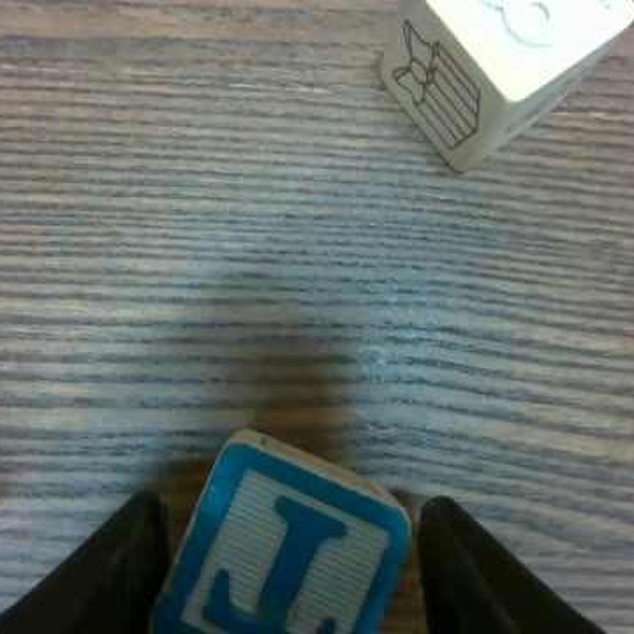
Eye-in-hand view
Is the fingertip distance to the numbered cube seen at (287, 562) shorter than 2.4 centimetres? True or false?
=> True.
